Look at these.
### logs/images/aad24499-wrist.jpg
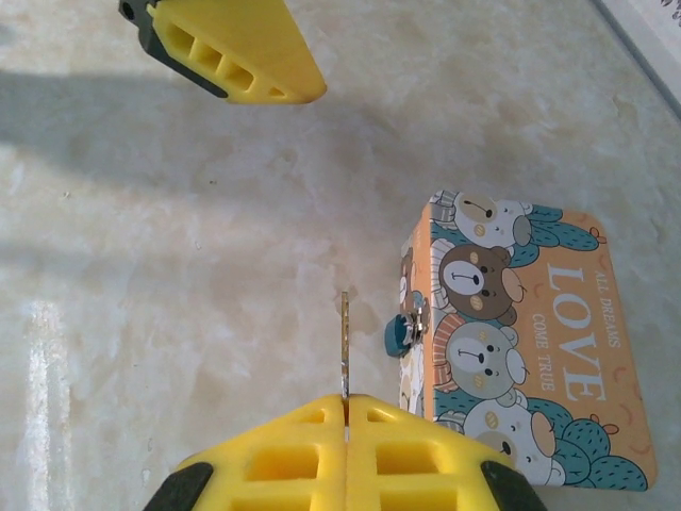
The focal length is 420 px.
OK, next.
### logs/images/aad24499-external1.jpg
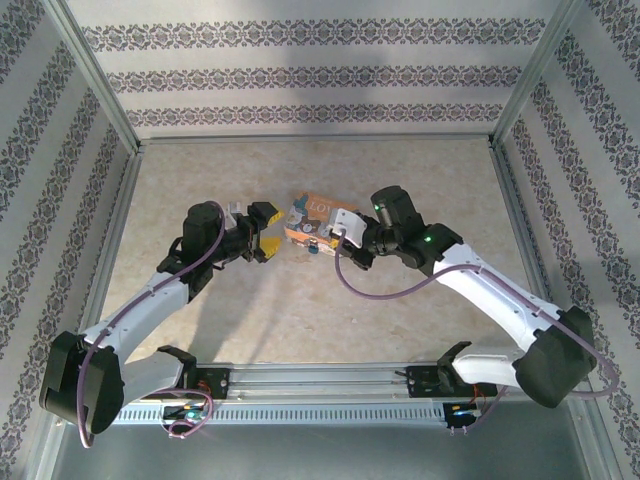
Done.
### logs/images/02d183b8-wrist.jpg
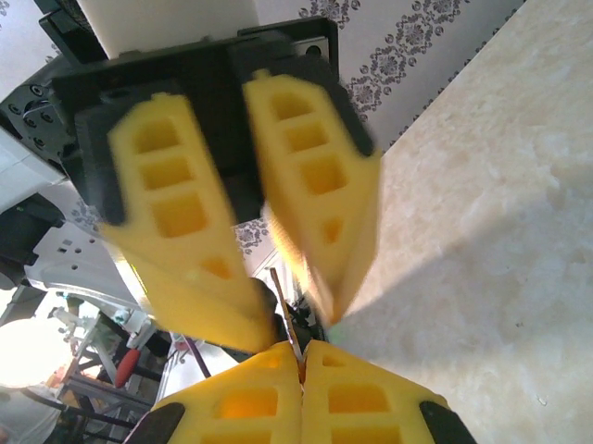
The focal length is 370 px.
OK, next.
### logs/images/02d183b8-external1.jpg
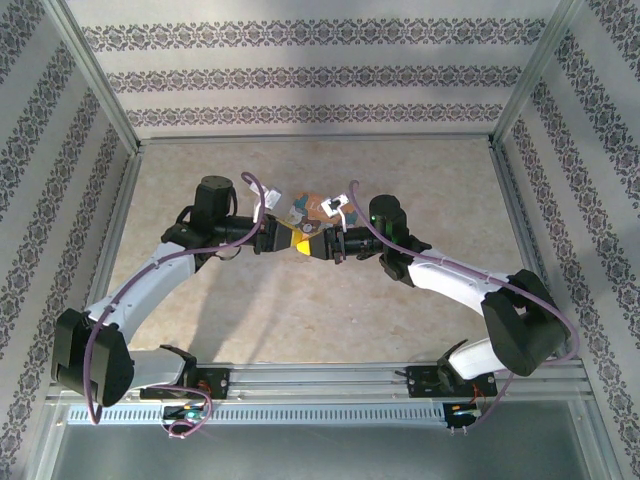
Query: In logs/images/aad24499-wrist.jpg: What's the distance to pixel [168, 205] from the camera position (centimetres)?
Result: Approximately 32.3 centimetres
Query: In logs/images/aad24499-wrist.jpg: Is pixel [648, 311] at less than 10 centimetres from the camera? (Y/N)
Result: N
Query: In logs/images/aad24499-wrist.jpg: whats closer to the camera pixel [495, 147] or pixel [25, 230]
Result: Pixel [25, 230]
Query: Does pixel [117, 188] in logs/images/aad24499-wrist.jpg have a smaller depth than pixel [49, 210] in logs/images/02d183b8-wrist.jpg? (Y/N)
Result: Y
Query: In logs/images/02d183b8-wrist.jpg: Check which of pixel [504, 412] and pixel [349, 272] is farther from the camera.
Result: Pixel [504, 412]
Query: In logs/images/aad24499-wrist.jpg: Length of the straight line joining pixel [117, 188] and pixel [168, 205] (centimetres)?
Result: Approximately 4.2 centimetres
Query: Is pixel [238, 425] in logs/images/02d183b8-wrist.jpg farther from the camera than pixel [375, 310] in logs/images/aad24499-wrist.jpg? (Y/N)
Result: N
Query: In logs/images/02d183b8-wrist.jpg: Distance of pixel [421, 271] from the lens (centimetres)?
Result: Approximately 40.1 centimetres
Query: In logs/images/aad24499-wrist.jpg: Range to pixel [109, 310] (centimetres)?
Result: Approximately 28.4 centimetres
